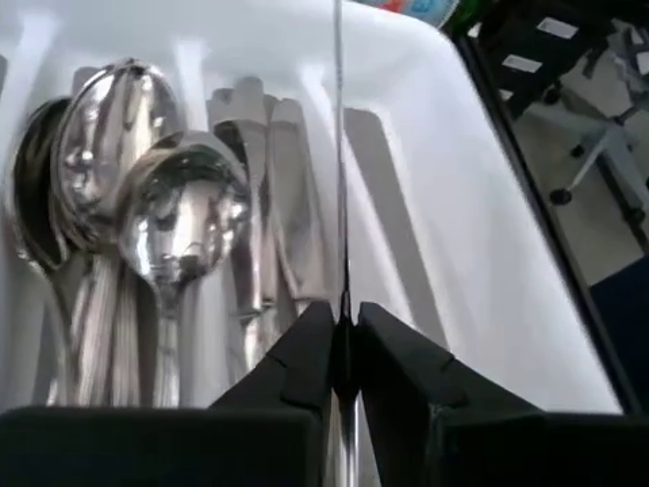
what is distance of pixel (138, 38) to the camera
Options: 18 cm | 12 cm
Answer:
18 cm
Along the camera's depth axis, how much farther is pixel (634, 242) than pixel (107, 229)?
Options: 156 cm | 732 cm | 1584 cm | 338 cm
Answer:
156 cm
Find the distance between the thin knife at (338, 150) and the camera.
Options: 64 cm | 43 cm | 28 cm | 19 cm
Answer:
19 cm
Guess how far pixel (133, 310) is from the lens.
Options: 12 cm | 18 cm
Answer:
12 cm
From the thin knife at (338, 150), how far is pixel (107, 229)?
Options: 14 cm | 10 cm | 20 cm
Answer:
10 cm
Which one is deeper in the image, pixel (396, 369) or pixel (541, 61)?
Options: pixel (396, 369) | pixel (541, 61)
Answer:
pixel (541, 61)
Distance of pixel (300, 371) from the lens?
Options: 7 cm | 3 cm | 14 cm
Answer:
7 cm
